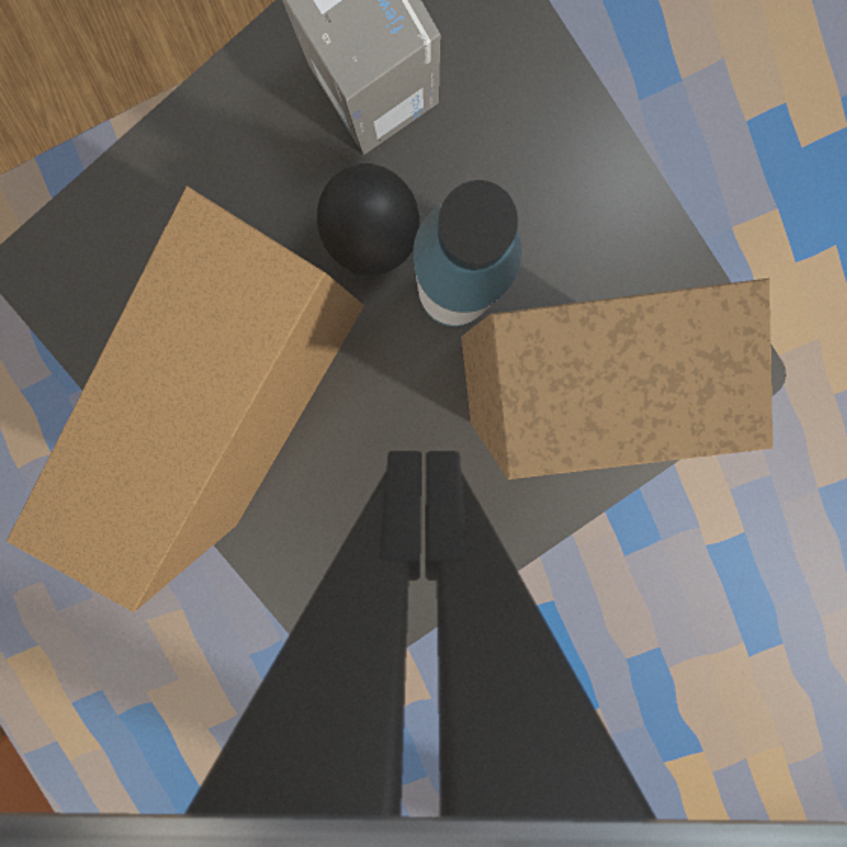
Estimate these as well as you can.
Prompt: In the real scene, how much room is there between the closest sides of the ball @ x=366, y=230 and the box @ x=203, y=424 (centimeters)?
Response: 1.3

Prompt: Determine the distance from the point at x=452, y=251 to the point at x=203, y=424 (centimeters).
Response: 14.4

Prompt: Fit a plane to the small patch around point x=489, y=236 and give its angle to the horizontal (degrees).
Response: 0

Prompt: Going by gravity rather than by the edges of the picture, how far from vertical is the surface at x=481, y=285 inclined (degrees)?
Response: 22

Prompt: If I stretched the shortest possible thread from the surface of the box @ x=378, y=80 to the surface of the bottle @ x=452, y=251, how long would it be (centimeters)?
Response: 8.7

